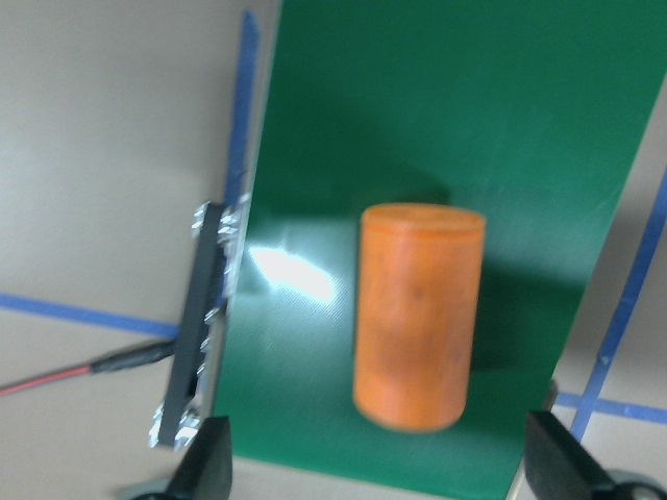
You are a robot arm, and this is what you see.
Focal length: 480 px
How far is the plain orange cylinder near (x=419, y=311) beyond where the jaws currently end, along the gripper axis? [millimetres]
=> 25
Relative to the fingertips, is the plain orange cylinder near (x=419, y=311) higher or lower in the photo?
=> higher
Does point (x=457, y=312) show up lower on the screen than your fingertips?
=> no
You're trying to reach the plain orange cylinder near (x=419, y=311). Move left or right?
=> right
